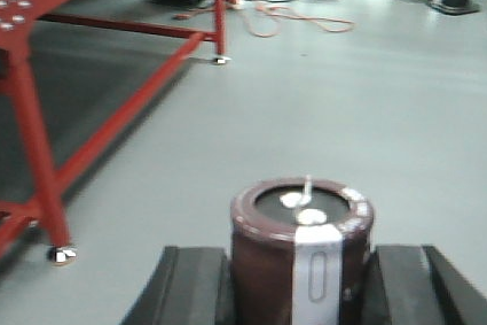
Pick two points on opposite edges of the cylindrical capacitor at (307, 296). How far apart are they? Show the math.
Real span ≈ 2.5 cm
Edge pixels: (235, 296), (361, 296)
Span in the image = 361 - 235 = 126 px
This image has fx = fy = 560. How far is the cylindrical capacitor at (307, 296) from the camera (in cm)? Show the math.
Distance = focal length × real span / span in the image = 560 × 2.5 / 126 = 11.1 cm
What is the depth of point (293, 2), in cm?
327.1
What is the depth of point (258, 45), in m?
2.780
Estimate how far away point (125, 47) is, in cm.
271.5
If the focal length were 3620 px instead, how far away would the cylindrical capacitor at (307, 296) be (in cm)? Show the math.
Distance = focal length × real span / span in the image = 3620 × 2.5 / 126 = 71.8 cm
